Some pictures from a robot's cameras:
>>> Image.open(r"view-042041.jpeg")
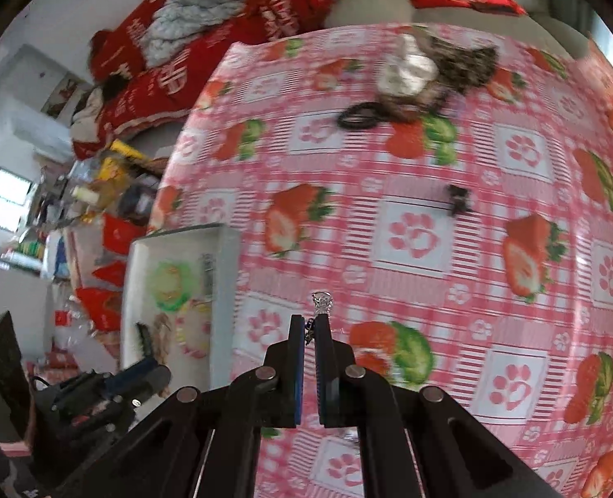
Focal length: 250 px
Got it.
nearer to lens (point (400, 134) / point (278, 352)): point (278, 352)
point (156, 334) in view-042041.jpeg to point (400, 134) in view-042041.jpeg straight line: 42.0cm
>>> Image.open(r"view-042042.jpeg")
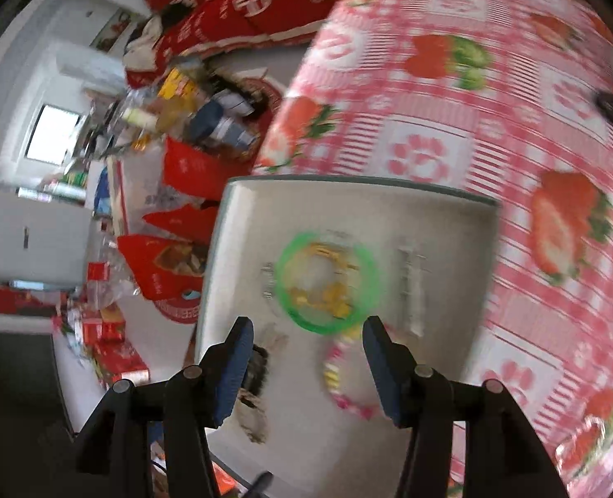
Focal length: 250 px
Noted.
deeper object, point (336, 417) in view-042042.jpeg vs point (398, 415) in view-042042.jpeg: point (336, 417) in view-042042.jpeg
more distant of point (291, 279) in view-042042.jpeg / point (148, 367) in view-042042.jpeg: point (148, 367) in view-042042.jpeg
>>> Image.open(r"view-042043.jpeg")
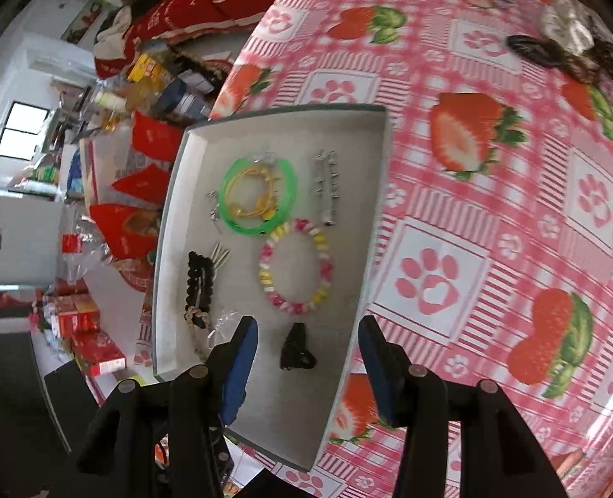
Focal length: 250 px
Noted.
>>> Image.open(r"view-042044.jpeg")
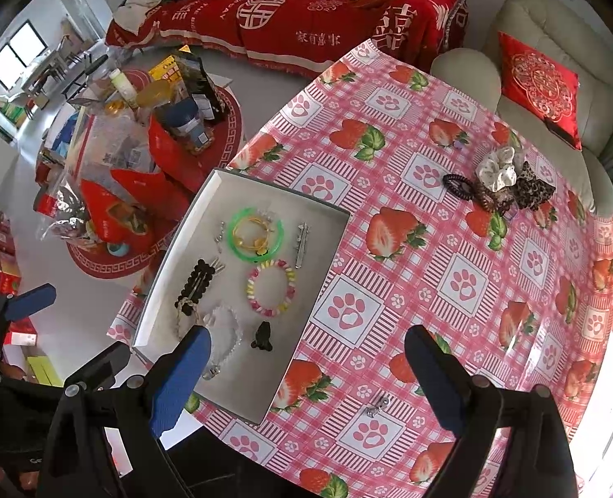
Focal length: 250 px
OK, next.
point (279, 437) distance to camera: 27.0cm
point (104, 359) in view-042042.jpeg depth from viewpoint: 129.4cm
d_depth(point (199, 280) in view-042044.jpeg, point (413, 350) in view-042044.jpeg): 21.4cm
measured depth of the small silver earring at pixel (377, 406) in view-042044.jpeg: 27.5cm
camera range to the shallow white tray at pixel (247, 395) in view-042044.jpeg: 28.3cm
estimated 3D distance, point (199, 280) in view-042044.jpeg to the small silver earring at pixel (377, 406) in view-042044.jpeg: 28.8cm
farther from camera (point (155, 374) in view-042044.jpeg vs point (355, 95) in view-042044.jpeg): point (355, 95) in view-042044.jpeg
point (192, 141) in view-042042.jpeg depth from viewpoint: 45.9cm
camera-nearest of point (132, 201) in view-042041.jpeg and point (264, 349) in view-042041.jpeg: point (264, 349) in view-042041.jpeg
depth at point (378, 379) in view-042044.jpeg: 28.6cm
